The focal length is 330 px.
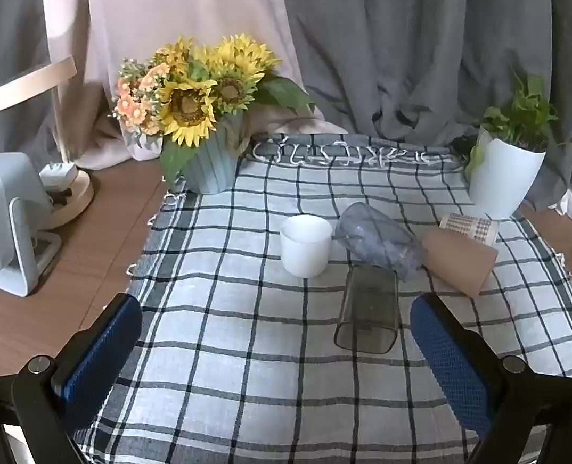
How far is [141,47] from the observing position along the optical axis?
487 mm

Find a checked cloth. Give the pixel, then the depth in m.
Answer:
(259, 373), 0.335 m

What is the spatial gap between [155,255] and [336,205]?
311 millimetres

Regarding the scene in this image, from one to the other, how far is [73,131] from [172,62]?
1.335 feet

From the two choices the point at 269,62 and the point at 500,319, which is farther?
the point at 269,62

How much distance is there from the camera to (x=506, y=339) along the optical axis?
34.5 centimetres

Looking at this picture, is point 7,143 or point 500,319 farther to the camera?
point 7,143

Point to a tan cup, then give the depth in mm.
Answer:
(460, 260), 388 mm

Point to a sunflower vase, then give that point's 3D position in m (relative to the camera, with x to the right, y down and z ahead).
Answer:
(206, 161), at (-0.133, -0.117, 0.530)

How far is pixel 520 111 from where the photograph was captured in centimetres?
41.4

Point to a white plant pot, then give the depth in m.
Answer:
[503, 173], 0.475 m

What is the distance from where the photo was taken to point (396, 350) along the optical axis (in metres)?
0.353

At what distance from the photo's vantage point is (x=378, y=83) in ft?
1.889

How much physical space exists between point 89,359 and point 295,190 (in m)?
0.539

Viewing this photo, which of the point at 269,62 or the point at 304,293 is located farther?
the point at 269,62

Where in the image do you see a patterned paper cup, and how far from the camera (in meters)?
(468, 225), 0.436 meters

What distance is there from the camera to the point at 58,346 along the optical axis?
0.335 m

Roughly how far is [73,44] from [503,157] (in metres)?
0.861

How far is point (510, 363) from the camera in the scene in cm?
6.7

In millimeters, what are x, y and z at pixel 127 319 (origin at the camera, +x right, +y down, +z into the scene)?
(-49, 28, 92)

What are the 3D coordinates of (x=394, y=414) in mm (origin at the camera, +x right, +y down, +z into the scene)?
(113, 194, 292)

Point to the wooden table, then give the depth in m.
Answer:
(94, 246), 0.482 m

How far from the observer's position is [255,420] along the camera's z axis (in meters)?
0.293
